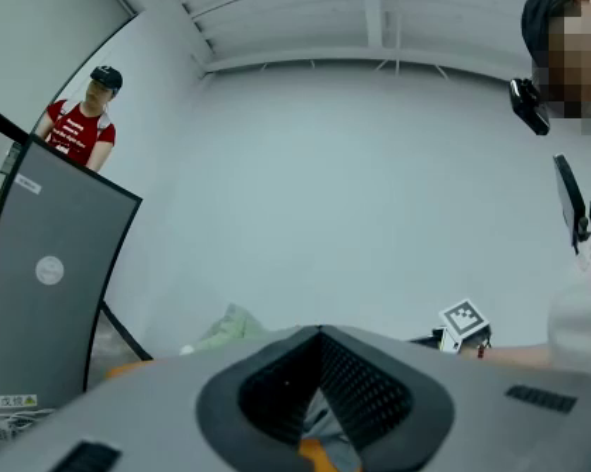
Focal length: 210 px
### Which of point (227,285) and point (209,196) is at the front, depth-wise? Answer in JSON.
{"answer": "point (227,285)"}

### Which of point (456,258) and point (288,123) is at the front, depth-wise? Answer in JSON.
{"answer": "point (456,258)"}

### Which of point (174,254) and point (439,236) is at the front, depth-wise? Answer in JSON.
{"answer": "point (439,236)"}

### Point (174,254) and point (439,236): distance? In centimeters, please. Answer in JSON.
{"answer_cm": 147}

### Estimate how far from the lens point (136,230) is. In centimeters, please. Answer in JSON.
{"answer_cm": 148}

